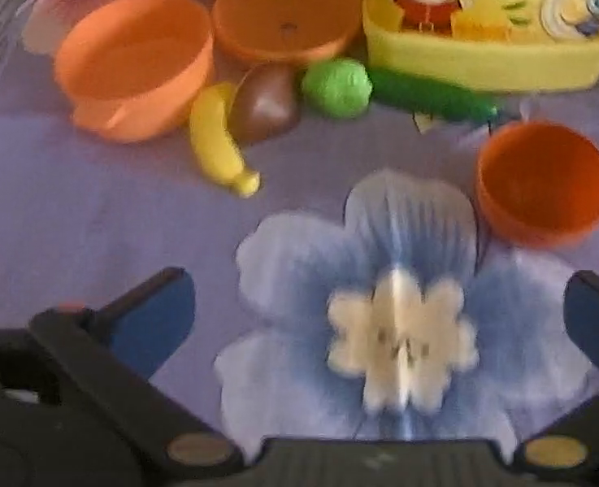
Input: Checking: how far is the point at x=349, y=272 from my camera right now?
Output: Its depth is about 0.275 m.
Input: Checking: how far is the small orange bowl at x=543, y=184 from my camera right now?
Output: Its depth is about 0.275 m.
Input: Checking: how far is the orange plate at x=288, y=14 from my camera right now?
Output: Its depth is about 0.347 m.
